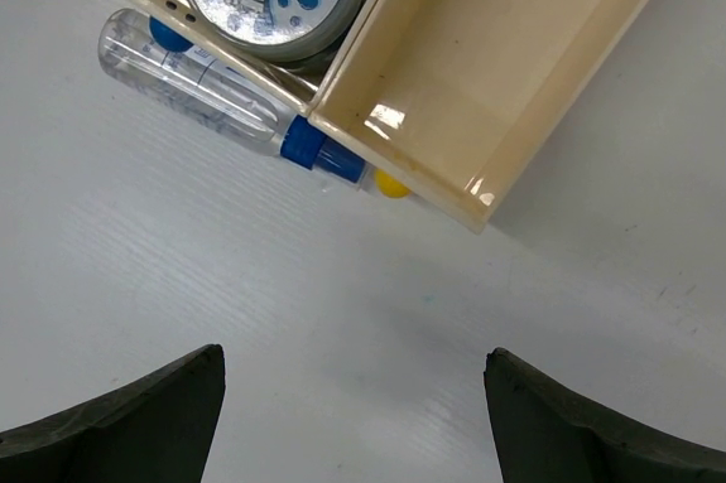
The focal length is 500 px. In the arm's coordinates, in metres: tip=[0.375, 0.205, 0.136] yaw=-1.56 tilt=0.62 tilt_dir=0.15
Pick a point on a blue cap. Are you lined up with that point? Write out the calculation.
Blue cap: pixel (306, 146)
Where the gripper would land if lowered straight down: (383, 273)
Error right in the picture ≈ -0.033 m
Error up in the picture ≈ 0.063 m
Picture right, in the arm's axes = (cos(yaw), sin(yaw)) = (cos(-1.56), sin(-1.56)) = (0.011, -1.000)
Picture up, in the arm's axes = (-sin(yaw), cos(yaw)) = (1.000, 0.011)
Move = error right × picture right + error up × picture up = -0.033 × (0.011, -1.000) + 0.063 × (1.000, 0.011) = (0.063, 0.034) m
Goal = tip + move = (0.375, 0.205) + (0.063, 0.034) = (0.438, 0.239) m
Length of the move = √(0.063² + 0.034²) = 0.072 m
Lined up (within 0.02 m)? 0.072 ≥ 0.02, so no
